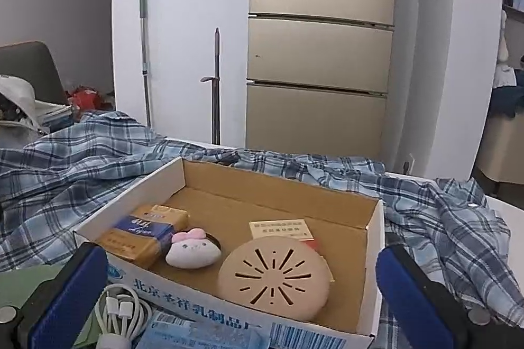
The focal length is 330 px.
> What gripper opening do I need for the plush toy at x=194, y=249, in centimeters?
4.6
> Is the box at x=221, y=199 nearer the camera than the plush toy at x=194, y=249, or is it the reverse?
plush toy
